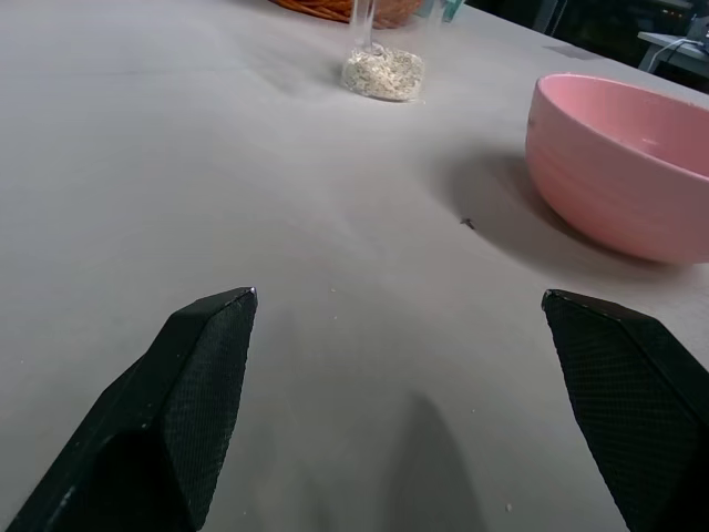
I'd like the distance from the camera to the point at x=407, y=203. A rough figure will do.
Answer:
approximately 20 cm
I'd like the distance from the camera to the point at x=277, y=340. A rough figure will do.
Answer:
approximately 13 cm
I'd like the distance from the camera to the point at x=121, y=395. A rough figure will do.
Answer:
approximately 6 cm
